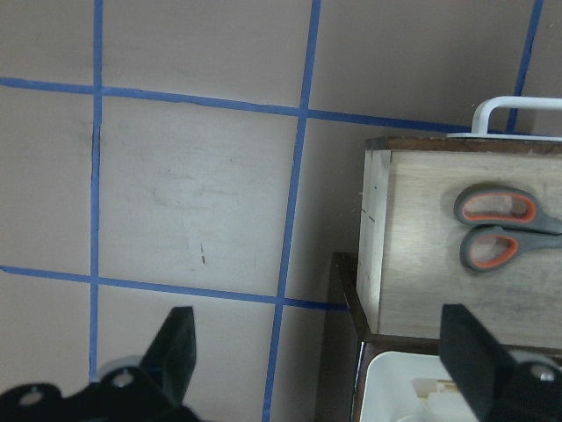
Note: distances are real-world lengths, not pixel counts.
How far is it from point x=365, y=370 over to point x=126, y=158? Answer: 14.2 inches
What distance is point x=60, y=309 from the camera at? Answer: 21.0 inches
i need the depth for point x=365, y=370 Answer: 12.0 inches
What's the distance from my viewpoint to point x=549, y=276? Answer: 14.8 inches
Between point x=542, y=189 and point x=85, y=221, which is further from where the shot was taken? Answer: point x=85, y=221
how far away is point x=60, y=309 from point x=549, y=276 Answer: 22.2 inches
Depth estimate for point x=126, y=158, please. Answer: 19.3 inches
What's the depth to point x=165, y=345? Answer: 4.6 inches
